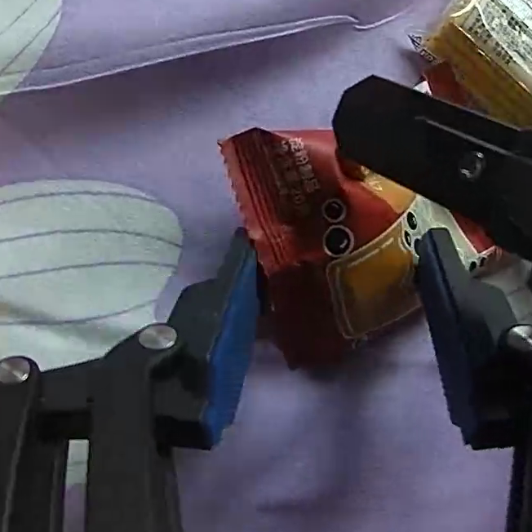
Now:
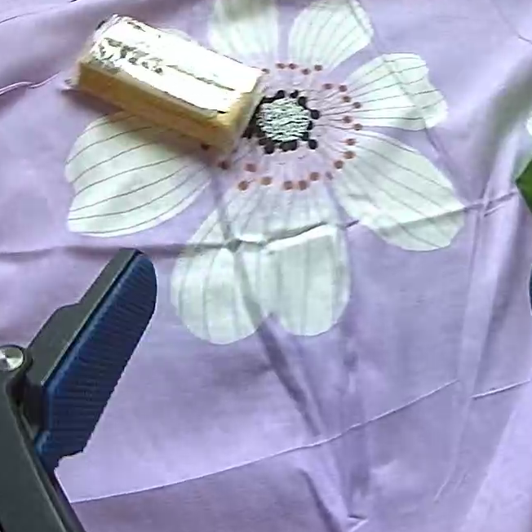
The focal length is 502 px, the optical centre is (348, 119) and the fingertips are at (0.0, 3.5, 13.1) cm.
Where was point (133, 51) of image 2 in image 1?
[523, 31]
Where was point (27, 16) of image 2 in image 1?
out of view
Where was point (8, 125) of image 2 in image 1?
[320, 98]
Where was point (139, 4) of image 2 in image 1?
out of view
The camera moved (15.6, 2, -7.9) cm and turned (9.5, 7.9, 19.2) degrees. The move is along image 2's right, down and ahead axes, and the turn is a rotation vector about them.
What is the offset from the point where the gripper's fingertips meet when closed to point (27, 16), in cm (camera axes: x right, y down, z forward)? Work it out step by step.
Match in image 1: out of view, so can't triangulate
Depth ≈ 26.8 cm
Right of the camera ≈ -20.5 cm
Down from the camera ≈ -6.5 cm
From the fingertips = (right, down, depth) - fingertips = (-20.5, -6.5, 26.8) - (0.0, 3.5, 13.1) = (-20.5, -10.0, 13.7) cm
Would the fingertips close on that exact spot? no
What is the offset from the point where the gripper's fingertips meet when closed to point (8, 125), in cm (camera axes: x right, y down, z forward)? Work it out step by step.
Match in image 1: (320, 98)
Lens distortion: too large to triangulate
Depth ≈ 22.5 cm
Right of the camera ≈ -18.3 cm
Down from the camera ≈ 0.3 cm
From the fingertips = (right, down, depth) - fingertips = (-18.3, 0.3, 22.5) - (0.0, 3.5, 13.1) = (-18.3, -3.2, 9.4) cm
Would the fingertips close on that exact spot? no
